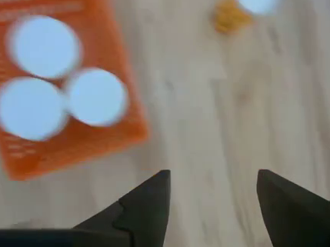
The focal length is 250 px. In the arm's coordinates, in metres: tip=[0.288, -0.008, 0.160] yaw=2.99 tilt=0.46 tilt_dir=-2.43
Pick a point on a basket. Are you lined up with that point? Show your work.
Basket: at (98, 142)
Spot straight below the gripper: (151, 150)
Gap right in the image ≈ -0.053 m
Gap up in the image ≈ 0.011 m
Image right, in the arm's axes = (cos(yaw), sin(yaw)) = (cos(2.99), sin(2.99)) = (-0.989, 0.151)
Image up, in the arm's axes = (-sin(yaw), cos(yaw)) = (-0.151, -0.989)
Move = gap right × image right + gap up × image up = -0.053 × (-0.989, 0.151) + 0.011 × (-0.151, -0.989) = (0.051, -0.019) m
Goal = tip + move = (0.288, -0.008) + (0.051, -0.019) = (0.339, -0.027) m
Distance to move = √(0.051² + (-0.019)²) = 0.054 m
Lined up (within 0.02 m)? 0.054 ≥ 0.02, so no
